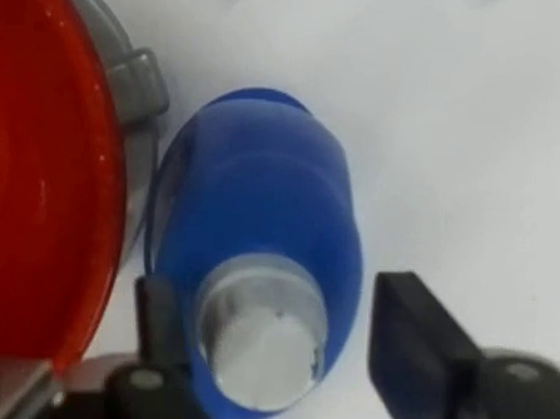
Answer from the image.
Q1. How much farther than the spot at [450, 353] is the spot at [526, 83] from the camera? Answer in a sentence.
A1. It's 14.0 cm deeper.

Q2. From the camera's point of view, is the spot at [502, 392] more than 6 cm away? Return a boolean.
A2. True

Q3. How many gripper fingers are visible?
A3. Two gripper fingers are visible.

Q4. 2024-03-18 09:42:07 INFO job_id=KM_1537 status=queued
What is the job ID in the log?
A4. The job ID is KM_1537.

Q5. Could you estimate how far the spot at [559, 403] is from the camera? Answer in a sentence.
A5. That's 12.7 cm.

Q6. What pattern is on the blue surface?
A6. None, it's plain blue

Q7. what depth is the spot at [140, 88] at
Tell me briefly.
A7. Depth: 25.5 cm.

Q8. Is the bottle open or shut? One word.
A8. Shut

